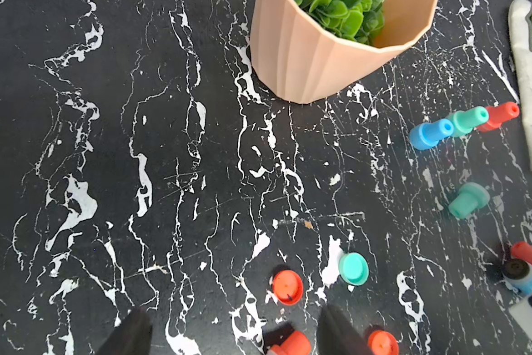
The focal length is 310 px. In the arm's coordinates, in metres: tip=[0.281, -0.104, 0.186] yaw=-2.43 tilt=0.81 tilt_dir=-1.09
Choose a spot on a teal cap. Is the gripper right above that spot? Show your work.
Teal cap: pixel (351, 265)
Spot straight below the gripper: (191, 281)
Error right in the image ≈ 0.146 m
Error up in the image ≈ 0.010 m
Image right, in the arm's axes = (cos(yaw), sin(yaw)) = (cos(-2.43), sin(-2.43)) = (-0.757, -0.653)
Image up, in the arm's axes = (-sin(yaw), cos(yaw)) = (0.653, -0.757)
Move = error right × image right + error up × image up = 0.146 × (-0.757, -0.653) + 0.010 × (0.653, -0.757) = (-0.104, -0.103) m
New position = tip + move = (0.281, -0.104) + (-0.104, -0.103) = (0.177, -0.207) m
Distance to move = √((-0.104)² + (-0.103)²) = 0.146 m
Lined up (within 0.02 m)? 0.146 ≥ 0.02, so no
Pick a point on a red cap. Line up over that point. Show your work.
Red cap: pixel (381, 341)
Spot straight below the gripper: (191, 281)
Error right in the image ≈ 0.169 m
Error up in the image ≈ -0.051 m
Image right, in the arm's axes = (cos(yaw), sin(yaw)) = (cos(-2.43), sin(-2.43)) = (-0.757, -0.653)
Image up, in the arm's axes = (-sin(yaw), cos(yaw)) = (0.653, -0.757)
Move = error right × image right + error up × image up = 0.169 × (-0.757, -0.653) + (-0.051) × (0.653, -0.757) = (-0.161, -0.072) m
New position = tip + move = (0.281, -0.104) + (-0.161, -0.072) = (0.120, -0.176) m
Distance to move = √((-0.161)² + (-0.072)²) = 0.176 m
Lined up already (within 0.02 m)? 0.176 ≥ 0.02, so no
